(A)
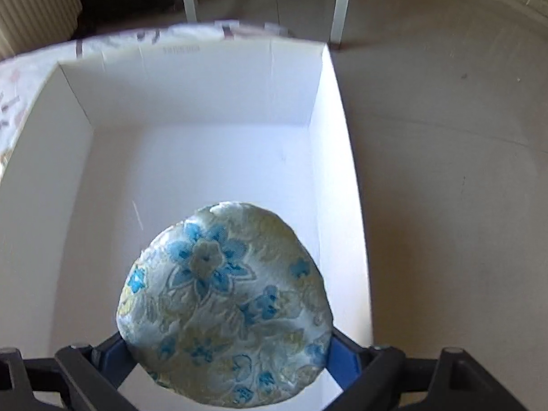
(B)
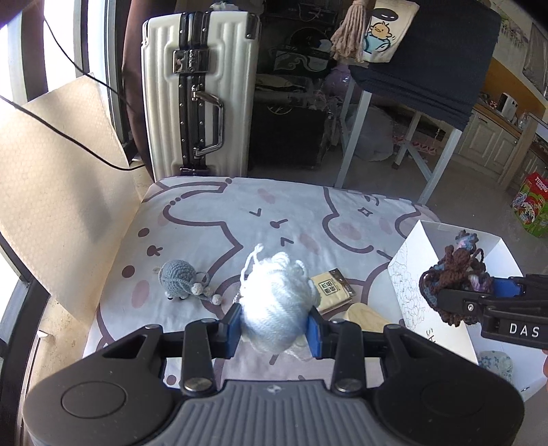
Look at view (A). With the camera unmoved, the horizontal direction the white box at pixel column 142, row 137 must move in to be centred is right.
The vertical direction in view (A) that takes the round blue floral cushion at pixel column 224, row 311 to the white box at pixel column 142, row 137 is up.
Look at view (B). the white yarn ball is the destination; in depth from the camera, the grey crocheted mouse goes closer
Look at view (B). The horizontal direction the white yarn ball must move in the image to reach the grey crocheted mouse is left.
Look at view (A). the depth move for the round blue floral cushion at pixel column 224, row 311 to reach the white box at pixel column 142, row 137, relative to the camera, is farther
